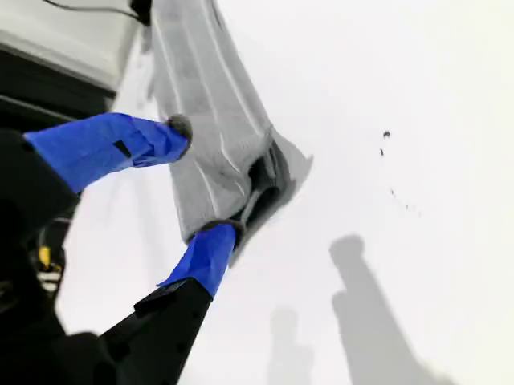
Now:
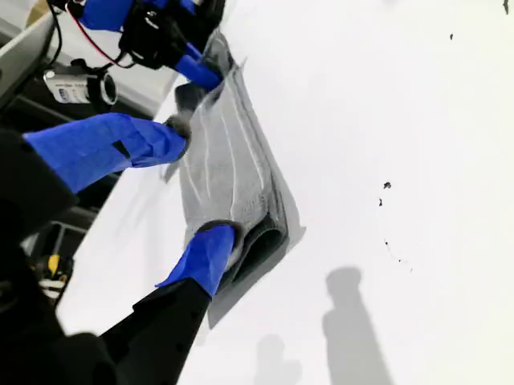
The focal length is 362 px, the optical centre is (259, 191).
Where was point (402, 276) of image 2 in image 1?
[410, 220]
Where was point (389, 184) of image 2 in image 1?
[388, 133]
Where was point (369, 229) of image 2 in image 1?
[371, 180]
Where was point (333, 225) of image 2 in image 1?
[334, 182]
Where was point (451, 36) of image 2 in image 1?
out of view
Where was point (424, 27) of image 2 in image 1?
out of view
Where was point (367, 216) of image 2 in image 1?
[367, 167]
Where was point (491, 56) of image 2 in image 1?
out of view
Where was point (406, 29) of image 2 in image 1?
out of view
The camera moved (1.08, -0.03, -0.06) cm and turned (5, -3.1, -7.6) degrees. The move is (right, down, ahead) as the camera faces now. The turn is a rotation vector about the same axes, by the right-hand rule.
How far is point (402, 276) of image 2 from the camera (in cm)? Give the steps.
Match in image 1: (410, 220)
Lens distortion: small
Corrected for the turn = (410, 220) rotated by (-5, 3.1, 7.6) degrees = (428, 275)
Disparity in x = 428 - 402 = 26 px
Pixels from centre = 428 - 259 = 169 px
Depth = (focal length * move right - pixels from centre * move ahead) / disparity = (362 * 1.08 - 169 * (-0.06)) / 26 = (390.96 - (-10.14)) / 26 = 401.1 / 26 = 15.4 cm
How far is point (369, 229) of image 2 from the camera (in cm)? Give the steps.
Match in image 1: (371, 180)
Lens distortion: small
Corrected for the turn = (371, 180) rotated by (-5, 3.1, 7.6) degrees = (392, 228)
Disparity in x = 392 - 369 = 23 px
Pixels from centre = 392 - 259 = 133 px
Depth = (focal length * move right - pixels from centre * move ahead) / disparity = (362 * 1.08 - 133 * (-0.06)) / 23 = (390.96 - (-7.98)) / 23 = 398.94 / 23 = 17.3 cm
